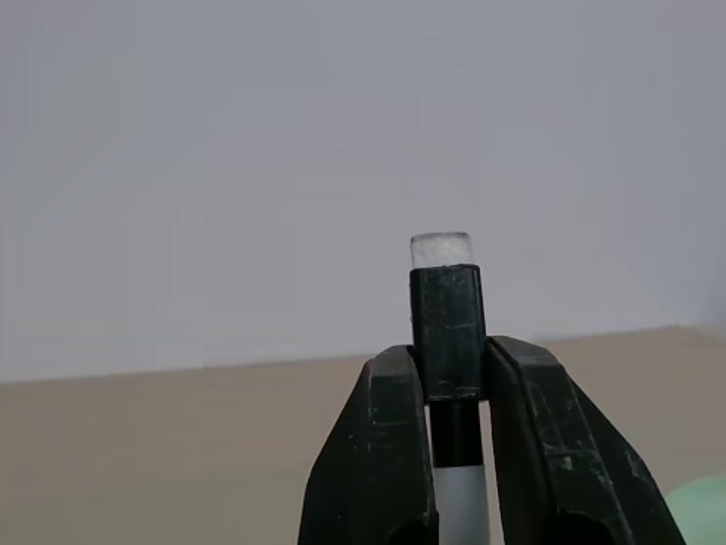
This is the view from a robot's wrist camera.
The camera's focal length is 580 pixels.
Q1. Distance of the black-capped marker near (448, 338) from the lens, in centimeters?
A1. 9.9

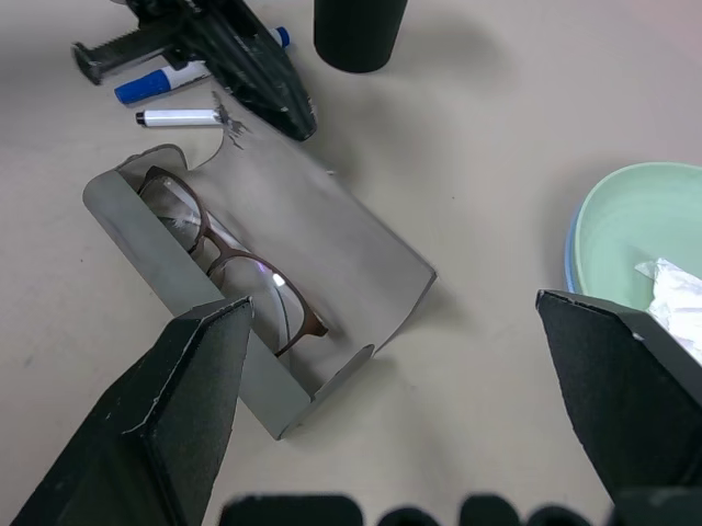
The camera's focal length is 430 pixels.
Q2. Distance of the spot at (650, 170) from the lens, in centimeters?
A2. 26.9

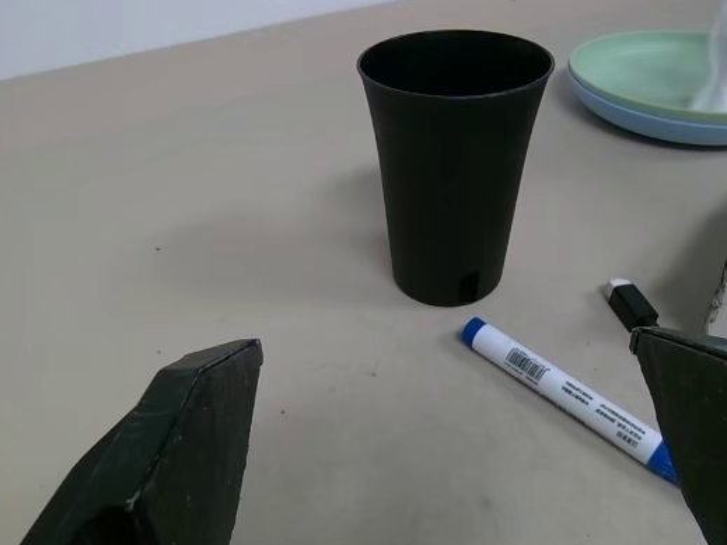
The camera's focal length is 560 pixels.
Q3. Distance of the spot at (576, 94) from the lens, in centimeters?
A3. 44.7

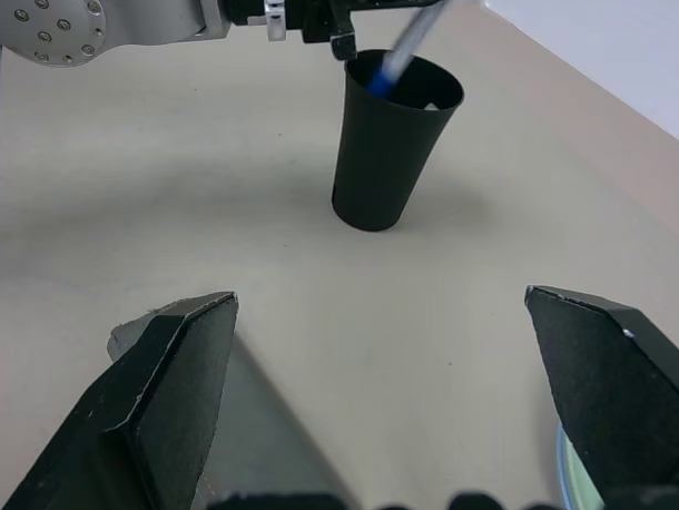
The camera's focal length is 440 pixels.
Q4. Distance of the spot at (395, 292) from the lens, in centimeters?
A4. 31.1

